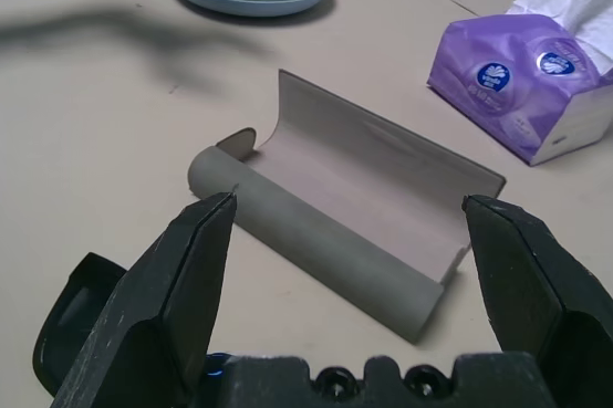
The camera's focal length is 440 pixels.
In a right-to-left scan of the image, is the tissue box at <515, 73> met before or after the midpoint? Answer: Before
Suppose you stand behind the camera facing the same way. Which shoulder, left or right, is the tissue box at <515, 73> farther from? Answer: Left
